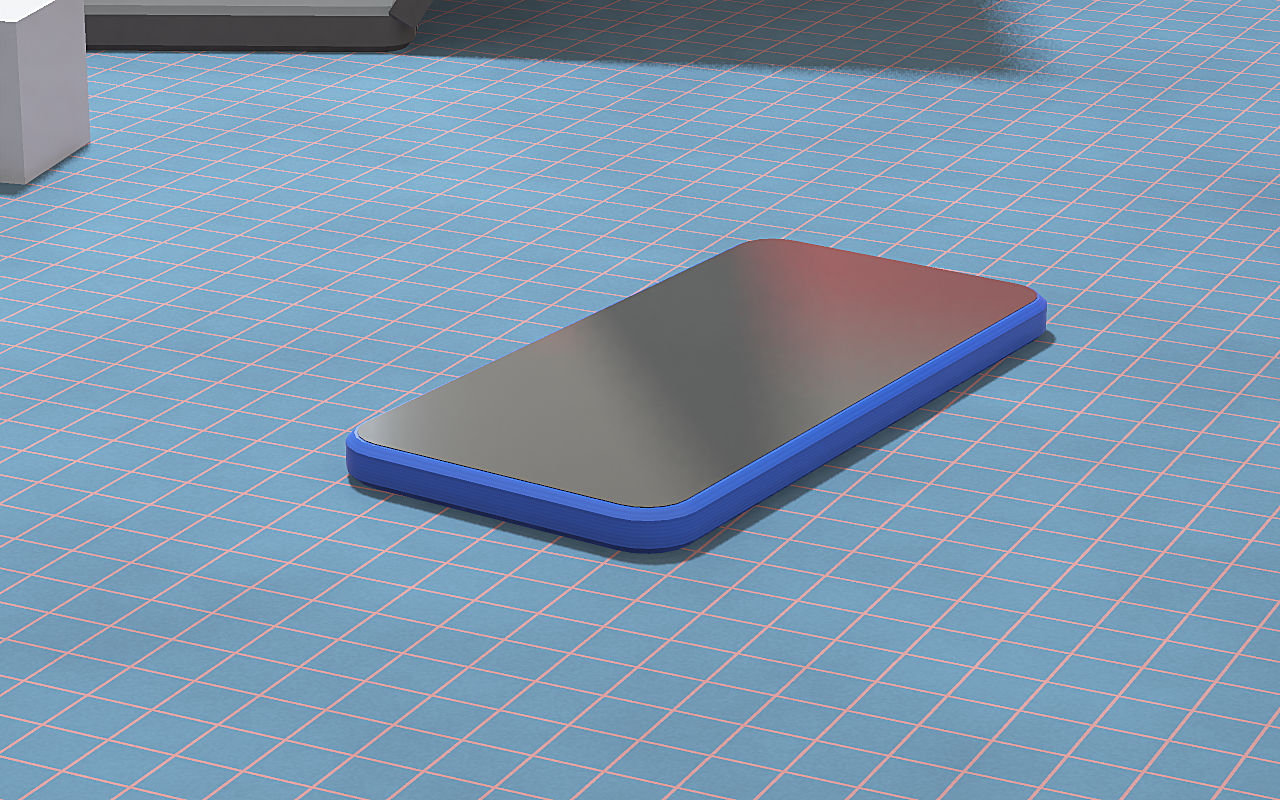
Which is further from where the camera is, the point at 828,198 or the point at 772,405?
the point at 828,198

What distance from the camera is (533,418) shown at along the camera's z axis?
2.032 ft

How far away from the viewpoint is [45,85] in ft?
2.59

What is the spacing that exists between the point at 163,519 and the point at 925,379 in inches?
5.72

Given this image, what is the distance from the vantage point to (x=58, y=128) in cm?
79.9

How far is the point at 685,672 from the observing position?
0.54 metres

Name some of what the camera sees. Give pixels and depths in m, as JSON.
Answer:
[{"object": "phone", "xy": [696, 394], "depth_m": 0.632}]

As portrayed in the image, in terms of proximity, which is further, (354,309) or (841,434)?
(354,309)

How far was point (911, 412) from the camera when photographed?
64.5cm

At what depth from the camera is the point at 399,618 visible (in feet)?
1.82

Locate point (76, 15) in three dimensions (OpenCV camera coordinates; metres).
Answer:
(-0.130, -0.089, 0.803)

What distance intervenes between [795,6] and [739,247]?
0.25m

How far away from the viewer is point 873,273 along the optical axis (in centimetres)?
69.9

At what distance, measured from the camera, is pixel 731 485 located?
592mm

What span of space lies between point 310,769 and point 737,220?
0.28m

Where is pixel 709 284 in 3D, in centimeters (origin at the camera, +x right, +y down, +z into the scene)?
(1.4, -2.3, 69.2)

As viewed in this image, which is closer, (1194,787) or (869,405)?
(1194,787)

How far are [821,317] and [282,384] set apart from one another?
10.4cm
